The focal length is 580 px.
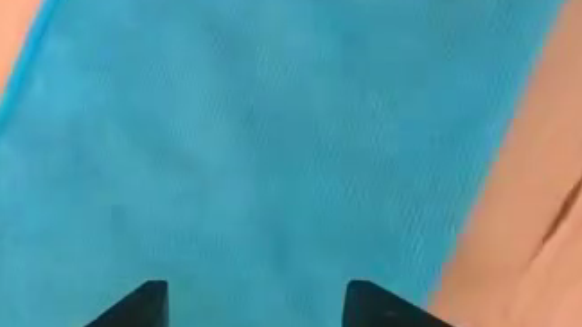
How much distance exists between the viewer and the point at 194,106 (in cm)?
18.7

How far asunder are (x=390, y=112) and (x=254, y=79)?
0.043 metres

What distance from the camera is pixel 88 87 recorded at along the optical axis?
18.9 cm

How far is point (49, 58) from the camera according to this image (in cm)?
19.0

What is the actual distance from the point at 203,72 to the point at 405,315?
0.118 metres

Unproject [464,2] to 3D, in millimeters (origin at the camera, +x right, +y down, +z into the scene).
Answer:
(50, -47, 186)

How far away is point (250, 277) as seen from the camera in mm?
178

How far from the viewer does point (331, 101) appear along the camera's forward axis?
184 mm

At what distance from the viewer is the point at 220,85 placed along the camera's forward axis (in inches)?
7.36

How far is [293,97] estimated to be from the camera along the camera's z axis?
0.607 feet

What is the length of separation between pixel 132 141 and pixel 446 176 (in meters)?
0.098

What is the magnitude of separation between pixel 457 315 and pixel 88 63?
140mm

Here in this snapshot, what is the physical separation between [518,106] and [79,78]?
13.6cm

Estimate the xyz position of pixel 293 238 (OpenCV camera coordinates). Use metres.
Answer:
(0.000, 0.023, 0.180)

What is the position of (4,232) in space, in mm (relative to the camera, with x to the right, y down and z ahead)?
(-97, 23, 183)

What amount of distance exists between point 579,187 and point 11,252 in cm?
17.6

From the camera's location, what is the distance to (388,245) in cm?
17.8

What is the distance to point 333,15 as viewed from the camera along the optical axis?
187mm
